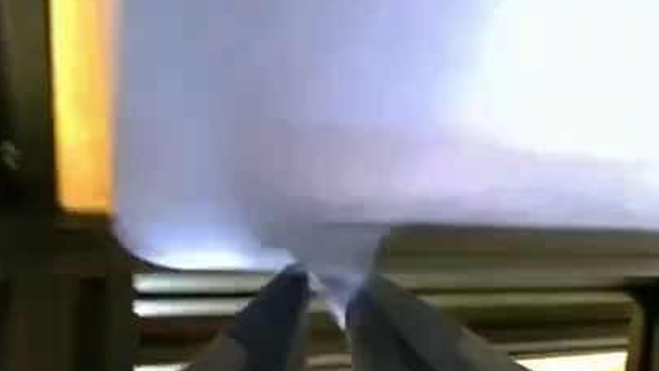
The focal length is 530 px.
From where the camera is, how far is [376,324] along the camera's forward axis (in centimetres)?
8.8

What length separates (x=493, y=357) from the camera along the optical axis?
0.07 meters

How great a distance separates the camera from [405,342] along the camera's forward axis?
0.07 m

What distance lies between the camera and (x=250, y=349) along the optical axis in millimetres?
67
